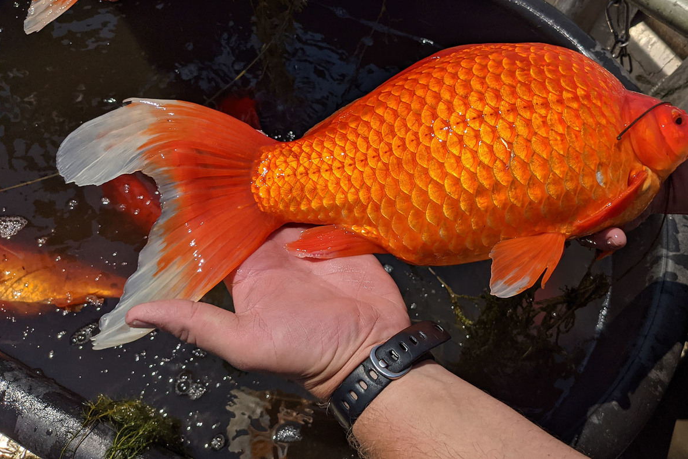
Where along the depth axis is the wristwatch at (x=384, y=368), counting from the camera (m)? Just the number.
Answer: 0.271
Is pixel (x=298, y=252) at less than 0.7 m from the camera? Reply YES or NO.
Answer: YES
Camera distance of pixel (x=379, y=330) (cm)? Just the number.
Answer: 29.2
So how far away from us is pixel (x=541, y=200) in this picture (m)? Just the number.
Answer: 0.271
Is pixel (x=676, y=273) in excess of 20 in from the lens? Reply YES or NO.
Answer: NO
